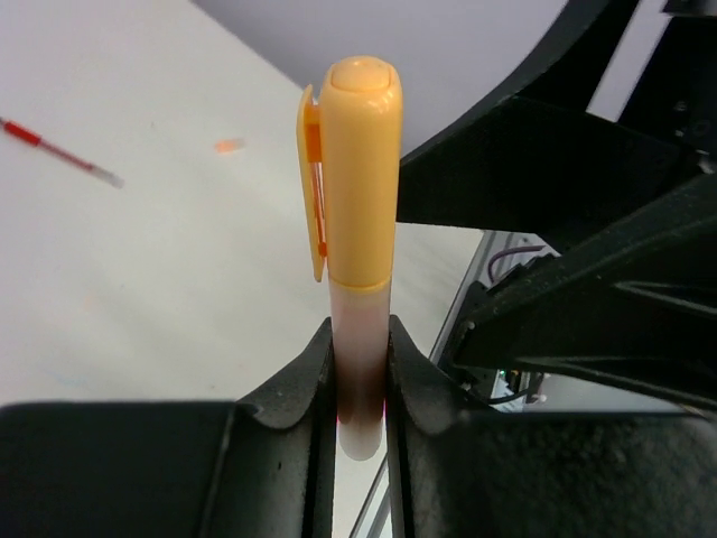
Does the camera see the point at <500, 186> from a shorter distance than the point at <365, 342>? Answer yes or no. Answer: no
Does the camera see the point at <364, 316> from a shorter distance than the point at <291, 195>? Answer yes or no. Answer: yes
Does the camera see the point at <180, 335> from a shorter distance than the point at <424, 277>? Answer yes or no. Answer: yes
